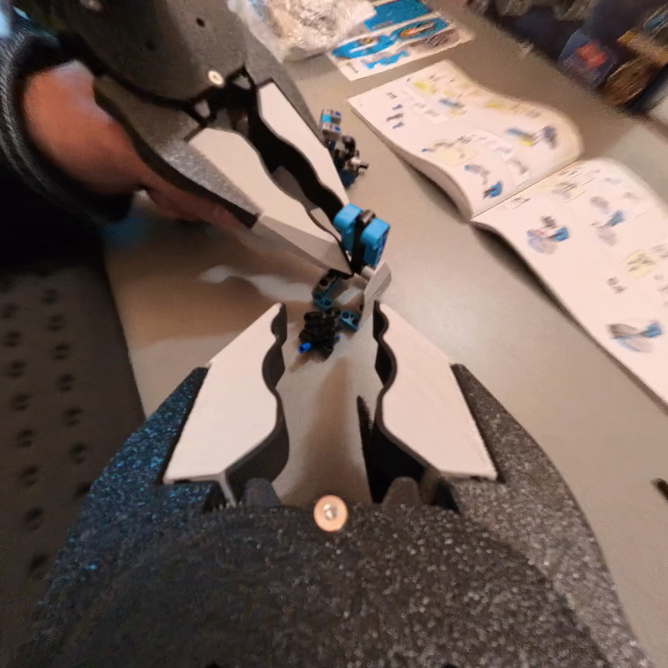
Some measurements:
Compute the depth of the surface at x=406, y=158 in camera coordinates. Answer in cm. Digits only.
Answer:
25.4
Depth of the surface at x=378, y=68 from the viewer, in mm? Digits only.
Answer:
308
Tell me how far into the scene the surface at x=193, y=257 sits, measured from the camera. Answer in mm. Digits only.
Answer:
219
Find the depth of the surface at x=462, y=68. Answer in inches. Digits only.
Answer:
12.1
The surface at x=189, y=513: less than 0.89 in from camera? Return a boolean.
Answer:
False
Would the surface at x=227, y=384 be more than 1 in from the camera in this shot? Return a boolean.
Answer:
True
